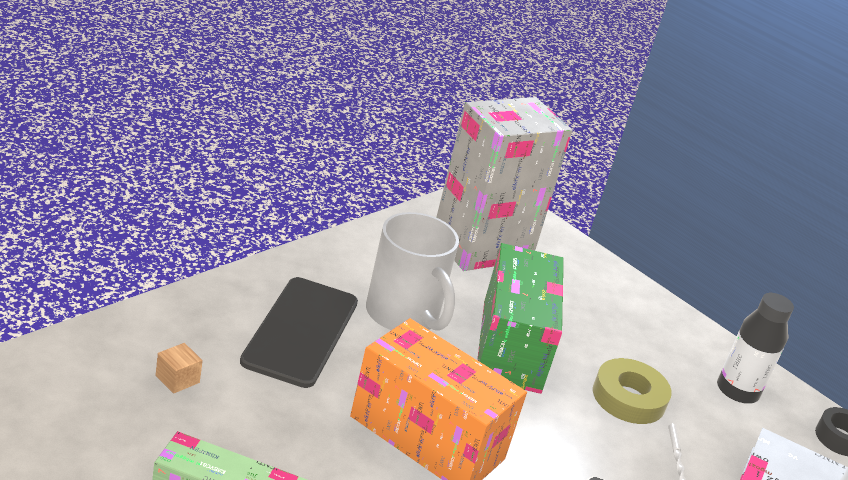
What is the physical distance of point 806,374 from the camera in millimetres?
1548

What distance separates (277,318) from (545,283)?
0.835ft

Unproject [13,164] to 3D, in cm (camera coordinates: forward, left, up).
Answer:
(239.2, 83.0, 15.3)

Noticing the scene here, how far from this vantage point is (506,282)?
43.70 inches

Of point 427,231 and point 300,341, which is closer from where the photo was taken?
point 300,341

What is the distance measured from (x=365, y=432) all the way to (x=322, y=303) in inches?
6.61

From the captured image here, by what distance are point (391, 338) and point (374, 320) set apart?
0.148 metres

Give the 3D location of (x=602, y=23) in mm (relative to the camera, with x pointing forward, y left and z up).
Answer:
(3689, -556, 675)

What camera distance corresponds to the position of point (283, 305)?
112.1 cm

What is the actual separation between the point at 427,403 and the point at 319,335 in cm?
17.2

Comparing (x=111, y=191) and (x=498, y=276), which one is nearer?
(x=498, y=276)

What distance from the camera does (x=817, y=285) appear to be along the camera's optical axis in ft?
4.924

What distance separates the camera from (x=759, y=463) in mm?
1044

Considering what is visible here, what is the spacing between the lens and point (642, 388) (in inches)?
44.50

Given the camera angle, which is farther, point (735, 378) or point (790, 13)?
point (790, 13)

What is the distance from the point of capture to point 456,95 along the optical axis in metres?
3.062

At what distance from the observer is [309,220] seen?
2.442 m
